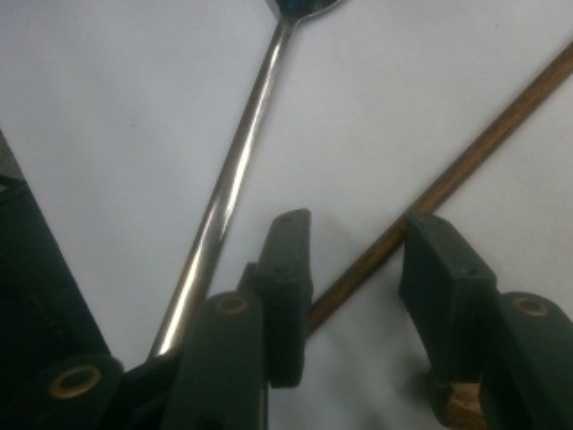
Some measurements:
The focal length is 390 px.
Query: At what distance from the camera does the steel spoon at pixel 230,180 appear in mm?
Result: 116 mm
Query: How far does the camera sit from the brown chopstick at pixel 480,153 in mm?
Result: 112 mm
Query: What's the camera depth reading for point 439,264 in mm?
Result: 71 mm
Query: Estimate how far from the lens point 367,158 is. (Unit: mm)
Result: 114 mm
